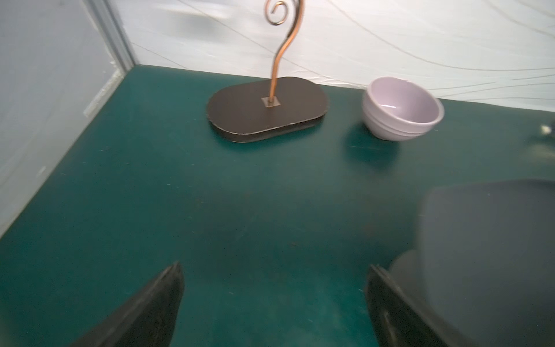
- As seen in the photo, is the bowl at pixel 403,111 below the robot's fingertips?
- No.
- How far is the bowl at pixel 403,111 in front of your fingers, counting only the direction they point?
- Approx. 280 millimetres.
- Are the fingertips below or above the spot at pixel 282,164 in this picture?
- Below.
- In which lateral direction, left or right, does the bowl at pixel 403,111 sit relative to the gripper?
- Right.
